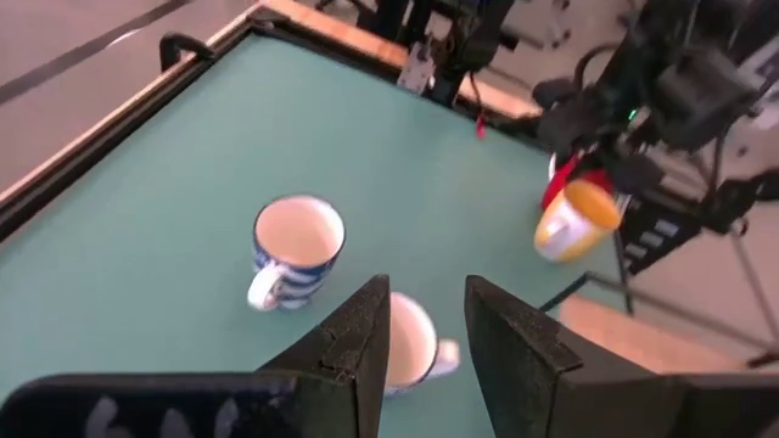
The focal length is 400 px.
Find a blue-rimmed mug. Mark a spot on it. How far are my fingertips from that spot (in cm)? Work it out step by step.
Where the fingertips would meet: pixel (429, 292), depth ≈ 11.0 cm
Blue-rimmed mug: pixel (298, 232), depth ≈ 36.5 cm
Forward = object depth - fingertip depth = 36.5 - 11.0 = 25.5 cm
Right of the fingertips ≈ -9.7 cm
Down from the fingertips ≈ -1.0 cm
Total distance = √(forward² + right² + down²) = √(25.5² + (-9.7)² + (-1.0)²) = 27.3 cm
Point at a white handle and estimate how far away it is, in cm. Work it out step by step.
Pixel: (261, 297)
Edges: (261, 310), (267, 265)
Size in the image = √((267 - 261)² + (310 - 265)²) = 45 px
Actual size ≈ 4.0 cm
Distance from the camera = focal length × actual size / size in the image = 400 × 4.0 / 45 = 35.6 cm
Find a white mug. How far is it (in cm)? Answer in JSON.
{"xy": [422, 354], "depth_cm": 33.1}
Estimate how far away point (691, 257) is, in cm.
227.3
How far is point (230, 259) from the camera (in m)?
0.443
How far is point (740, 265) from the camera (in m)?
2.371
